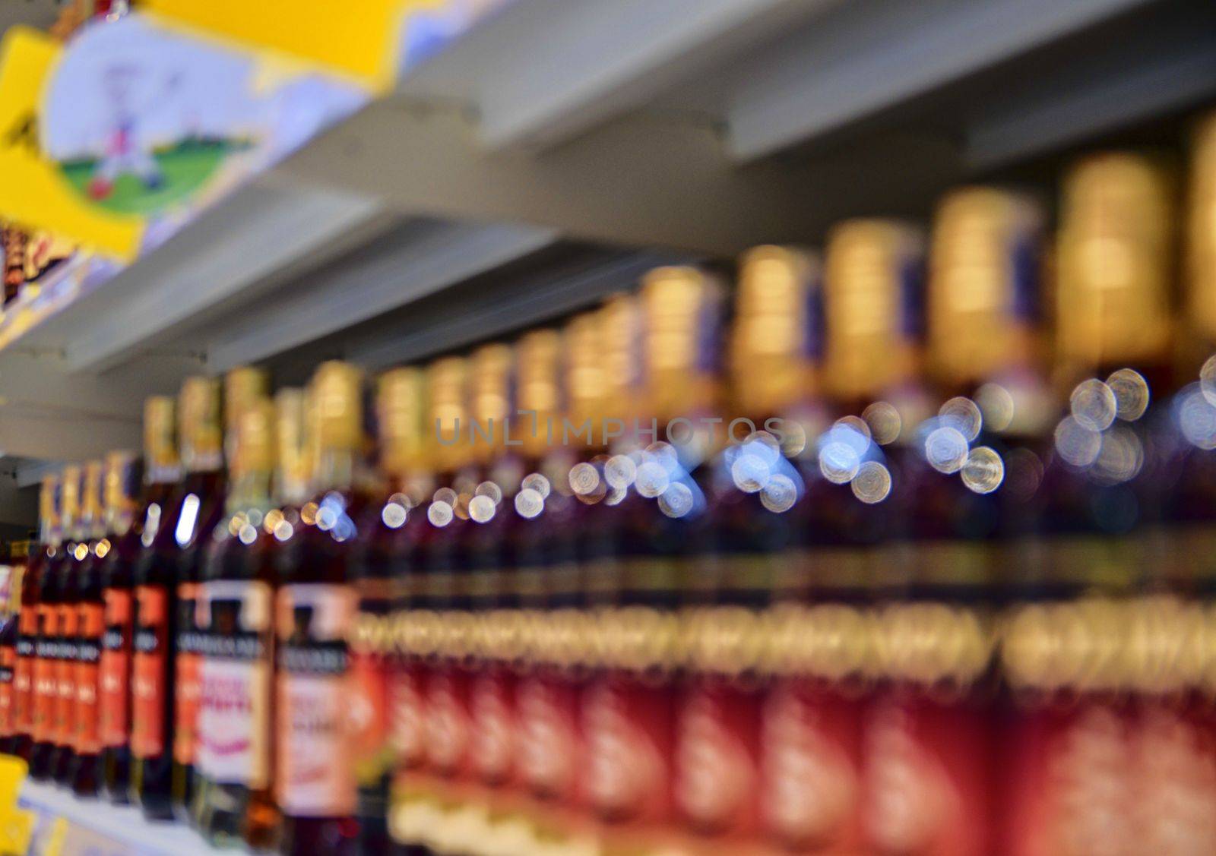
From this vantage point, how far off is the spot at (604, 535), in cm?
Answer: Depth: 100.4 centimetres.
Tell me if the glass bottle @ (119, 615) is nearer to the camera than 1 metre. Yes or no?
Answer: No
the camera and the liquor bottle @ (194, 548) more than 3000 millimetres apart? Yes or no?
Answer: No
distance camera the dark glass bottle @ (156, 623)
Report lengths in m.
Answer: 1.479 metres or so.
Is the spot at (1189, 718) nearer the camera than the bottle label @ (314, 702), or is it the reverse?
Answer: That's the spot at (1189, 718).
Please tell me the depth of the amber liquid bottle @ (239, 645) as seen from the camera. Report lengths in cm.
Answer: It's 131.1 centimetres away.
